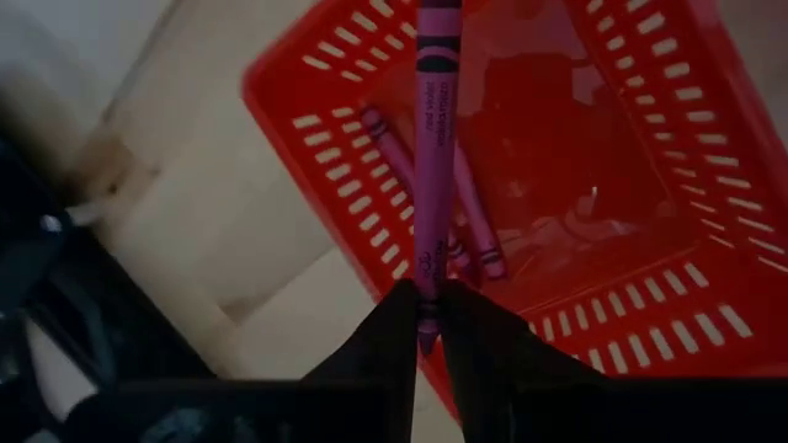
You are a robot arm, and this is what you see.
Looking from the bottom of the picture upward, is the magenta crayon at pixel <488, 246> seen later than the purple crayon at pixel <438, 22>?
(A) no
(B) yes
A
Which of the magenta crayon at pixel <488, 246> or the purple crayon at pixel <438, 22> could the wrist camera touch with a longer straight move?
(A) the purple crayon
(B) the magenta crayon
B
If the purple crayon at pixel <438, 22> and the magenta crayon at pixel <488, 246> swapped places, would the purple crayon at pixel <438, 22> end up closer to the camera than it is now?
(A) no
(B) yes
A
